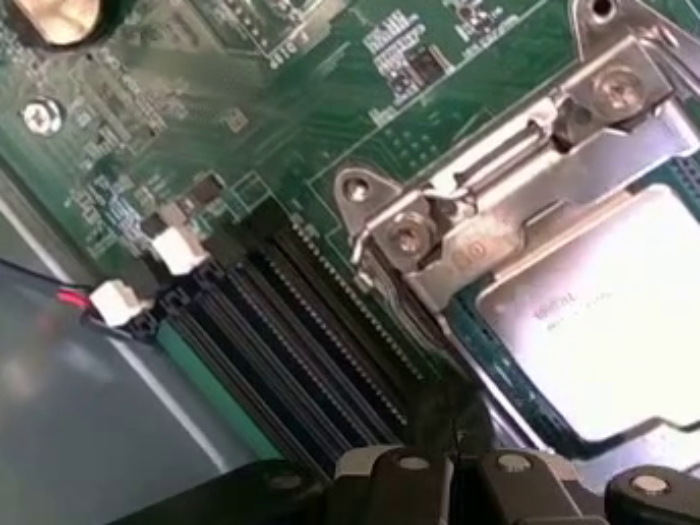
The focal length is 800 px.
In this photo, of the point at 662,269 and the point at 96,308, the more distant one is the point at 96,308.
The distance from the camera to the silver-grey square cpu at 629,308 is 143 millimetres.
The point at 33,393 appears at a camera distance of 159 millimetres.
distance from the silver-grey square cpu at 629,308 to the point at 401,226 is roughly 44 millimetres
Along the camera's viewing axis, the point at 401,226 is 151 millimetres out.
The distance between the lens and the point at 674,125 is 128 millimetres.
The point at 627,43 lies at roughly 128 millimetres from the camera.
